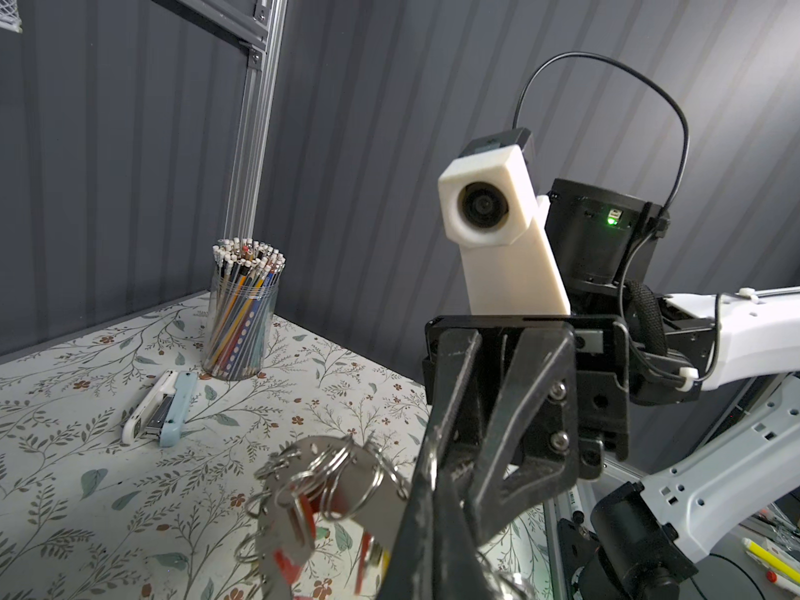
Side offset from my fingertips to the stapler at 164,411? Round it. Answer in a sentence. Laterally, the stapler at 164,411 lies away from the gripper tips by 31 cm to the left.
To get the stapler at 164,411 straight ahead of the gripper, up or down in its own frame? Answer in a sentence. To aim directly at the stapler at 164,411, the end effector must shift, in its own frame, down.
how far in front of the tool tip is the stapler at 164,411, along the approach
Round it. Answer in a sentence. Measured along the approach axis, the fingertips are short of the stapler at 164,411 by 24 cm.
